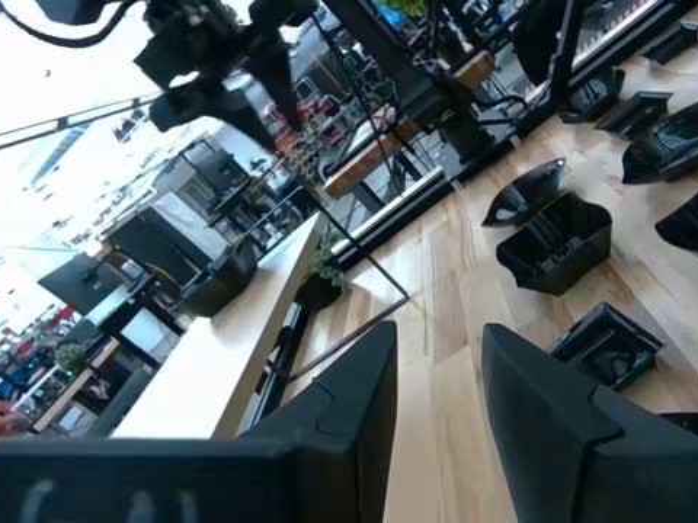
remaining stroke from the gripper tips to the glossy black leaf-like mini plate at <684, 143>: 331 mm.
offset from gripper axis to the glossy black leaf-like mini plate at <684, 143>: Right by 237 mm / up by 17 mm.
